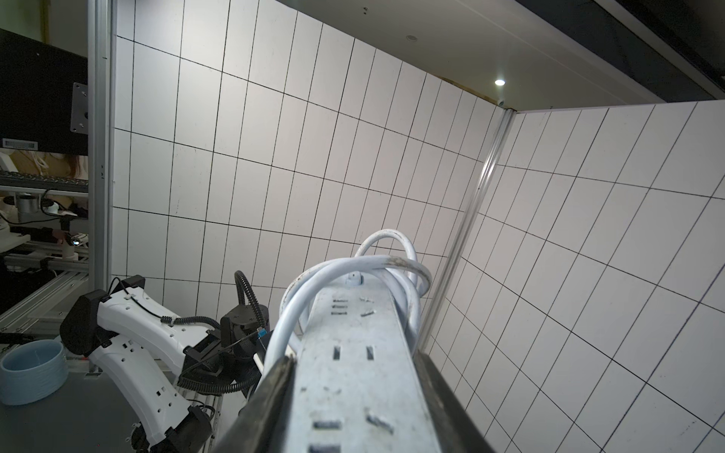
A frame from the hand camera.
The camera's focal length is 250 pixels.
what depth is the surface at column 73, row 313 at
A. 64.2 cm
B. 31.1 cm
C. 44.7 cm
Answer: C
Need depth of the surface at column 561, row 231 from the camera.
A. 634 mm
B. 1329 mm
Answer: A
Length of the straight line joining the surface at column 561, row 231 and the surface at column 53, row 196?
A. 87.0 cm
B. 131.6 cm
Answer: B
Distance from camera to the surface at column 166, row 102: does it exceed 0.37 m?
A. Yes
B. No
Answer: A
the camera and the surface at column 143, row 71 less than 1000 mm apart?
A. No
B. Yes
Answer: B
